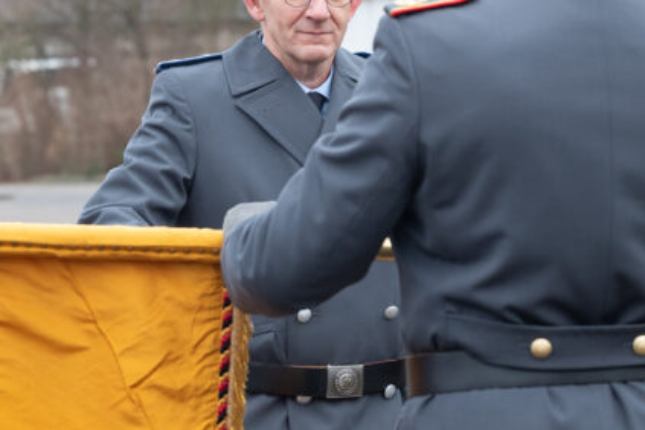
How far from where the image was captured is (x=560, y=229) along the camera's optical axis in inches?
100

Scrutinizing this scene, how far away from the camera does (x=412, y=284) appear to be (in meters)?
2.69

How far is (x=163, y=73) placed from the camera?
4.14 meters

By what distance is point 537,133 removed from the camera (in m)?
2.55

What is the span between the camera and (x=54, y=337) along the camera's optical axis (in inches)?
130

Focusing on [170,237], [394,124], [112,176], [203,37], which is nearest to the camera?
[394,124]

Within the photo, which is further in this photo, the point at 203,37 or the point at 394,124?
the point at 203,37

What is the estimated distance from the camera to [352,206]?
2.54m

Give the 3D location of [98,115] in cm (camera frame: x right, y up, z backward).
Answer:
(-491, 219, -3950)

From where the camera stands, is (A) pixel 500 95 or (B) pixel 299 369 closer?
(A) pixel 500 95

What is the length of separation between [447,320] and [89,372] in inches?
36.8

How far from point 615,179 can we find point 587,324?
0.70ft

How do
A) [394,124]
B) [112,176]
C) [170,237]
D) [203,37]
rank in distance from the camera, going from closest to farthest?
[394,124], [170,237], [112,176], [203,37]

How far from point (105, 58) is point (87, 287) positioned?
3743cm

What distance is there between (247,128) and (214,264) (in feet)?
2.41

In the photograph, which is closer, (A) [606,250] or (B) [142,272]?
(A) [606,250]

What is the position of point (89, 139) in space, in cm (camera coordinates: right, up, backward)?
(-514, 167, -3971)

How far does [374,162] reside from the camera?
2540mm

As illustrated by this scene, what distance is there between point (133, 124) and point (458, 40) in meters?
34.9

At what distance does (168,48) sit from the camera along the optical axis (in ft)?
135

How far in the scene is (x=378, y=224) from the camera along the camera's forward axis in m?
2.58

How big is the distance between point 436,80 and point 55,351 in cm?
109

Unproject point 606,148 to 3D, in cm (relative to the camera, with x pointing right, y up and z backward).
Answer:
(40, 9, -256)
